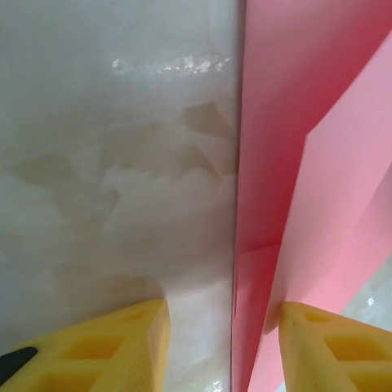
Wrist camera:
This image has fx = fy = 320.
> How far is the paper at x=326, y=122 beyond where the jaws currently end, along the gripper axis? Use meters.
0.024 meters
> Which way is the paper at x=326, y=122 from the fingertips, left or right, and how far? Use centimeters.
2.9 centimeters to the right
